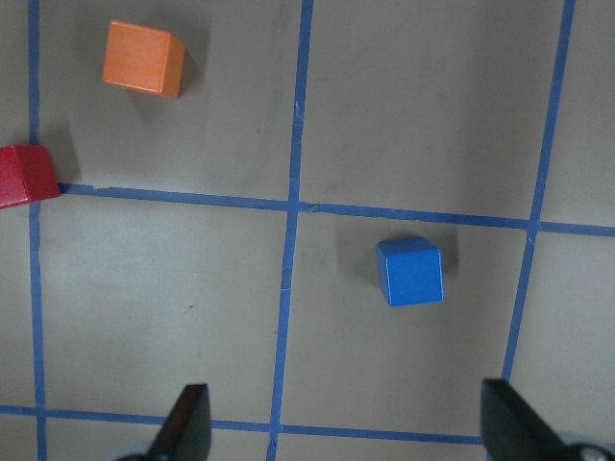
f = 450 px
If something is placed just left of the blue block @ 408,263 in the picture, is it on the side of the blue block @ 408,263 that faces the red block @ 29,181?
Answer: yes
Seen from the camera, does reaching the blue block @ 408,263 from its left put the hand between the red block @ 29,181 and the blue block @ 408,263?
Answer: yes
